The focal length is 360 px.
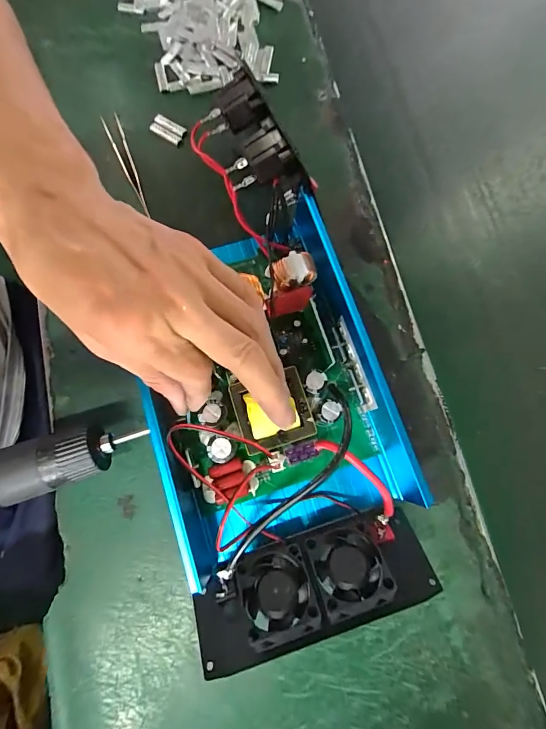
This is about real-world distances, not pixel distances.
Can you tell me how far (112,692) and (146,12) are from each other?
553 mm

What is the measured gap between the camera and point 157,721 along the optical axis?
22.0cm

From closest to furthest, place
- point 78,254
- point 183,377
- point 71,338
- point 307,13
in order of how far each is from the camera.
1. point 78,254
2. point 183,377
3. point 71,338
4. point 307,13

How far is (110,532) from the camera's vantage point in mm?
244

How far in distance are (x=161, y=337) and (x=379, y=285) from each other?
191mm

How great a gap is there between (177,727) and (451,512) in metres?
0.221

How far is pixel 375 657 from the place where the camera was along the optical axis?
23.0cm

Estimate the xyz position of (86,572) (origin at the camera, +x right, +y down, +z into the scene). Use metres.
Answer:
(-0.125, 0.139, 0.239)

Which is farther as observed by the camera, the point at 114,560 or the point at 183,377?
the point at 114,560

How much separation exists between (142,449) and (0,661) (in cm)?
86.6

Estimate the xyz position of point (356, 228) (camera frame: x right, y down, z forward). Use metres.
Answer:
(0.069, -0.112, 0.293)

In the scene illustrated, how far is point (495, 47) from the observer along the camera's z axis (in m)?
0.828

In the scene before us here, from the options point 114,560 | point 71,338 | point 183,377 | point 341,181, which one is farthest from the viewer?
point 341,181

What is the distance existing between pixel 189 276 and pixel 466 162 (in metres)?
1.154

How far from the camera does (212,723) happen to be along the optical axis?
220mm

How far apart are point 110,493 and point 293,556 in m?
0.134

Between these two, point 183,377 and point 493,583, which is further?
point 493,583

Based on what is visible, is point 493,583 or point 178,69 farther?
point 178,69

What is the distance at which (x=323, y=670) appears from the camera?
0.228 metres

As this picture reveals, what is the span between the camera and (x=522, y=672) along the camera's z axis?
228 millimetres

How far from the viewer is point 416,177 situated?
1.102m

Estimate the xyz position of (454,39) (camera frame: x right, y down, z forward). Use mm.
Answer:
(437, -782, 861)

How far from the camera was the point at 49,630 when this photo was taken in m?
0.233
